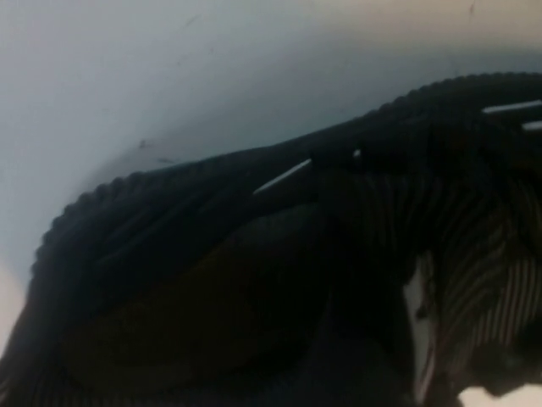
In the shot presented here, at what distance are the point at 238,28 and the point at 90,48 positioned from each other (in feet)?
0.196

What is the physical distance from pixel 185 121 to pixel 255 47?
1.62 inches

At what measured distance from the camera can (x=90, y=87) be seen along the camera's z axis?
20.7cm

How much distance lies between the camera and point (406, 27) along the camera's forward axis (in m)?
0.206

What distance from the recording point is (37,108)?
20.7cm

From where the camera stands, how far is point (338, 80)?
0.207 metres

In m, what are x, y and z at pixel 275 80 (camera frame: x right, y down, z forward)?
(0.005, -0.052, 0.207)

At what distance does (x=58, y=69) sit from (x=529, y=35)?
0.622 feet

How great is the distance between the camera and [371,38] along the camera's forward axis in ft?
0.675

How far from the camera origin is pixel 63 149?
0.209 meters

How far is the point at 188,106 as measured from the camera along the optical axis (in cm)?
20.7

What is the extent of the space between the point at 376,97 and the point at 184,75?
0.256ft

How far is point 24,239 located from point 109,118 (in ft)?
0.201

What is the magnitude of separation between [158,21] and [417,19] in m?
0.103

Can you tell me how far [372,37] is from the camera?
206 millimetres

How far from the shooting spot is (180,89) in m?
0.207

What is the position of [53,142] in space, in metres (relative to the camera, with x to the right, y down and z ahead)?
(-0.085, -0.027, 0.208)

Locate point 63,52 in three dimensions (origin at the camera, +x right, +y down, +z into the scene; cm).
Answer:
(-8.0, -6.3, 20.6)
